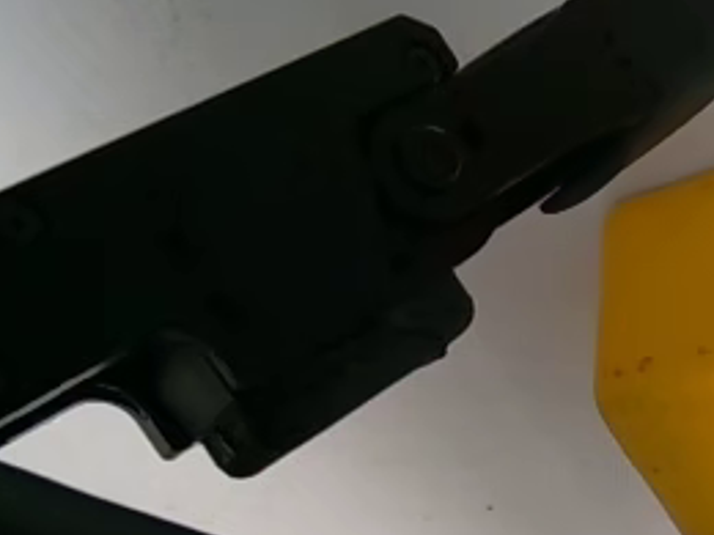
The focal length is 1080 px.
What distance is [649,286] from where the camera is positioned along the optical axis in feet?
0.532

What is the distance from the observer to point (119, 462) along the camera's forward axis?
0.915 feet

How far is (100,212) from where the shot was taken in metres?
0.083

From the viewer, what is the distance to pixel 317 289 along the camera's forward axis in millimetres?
89

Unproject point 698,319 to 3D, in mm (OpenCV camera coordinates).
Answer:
(49, 7, 150)

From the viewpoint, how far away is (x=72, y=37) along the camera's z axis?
192mm

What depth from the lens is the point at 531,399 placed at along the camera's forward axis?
23.3 cm

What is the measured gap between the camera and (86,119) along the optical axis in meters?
0.204

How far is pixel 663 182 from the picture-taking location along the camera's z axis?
18.2 cm

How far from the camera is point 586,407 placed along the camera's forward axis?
23.1 centimetres
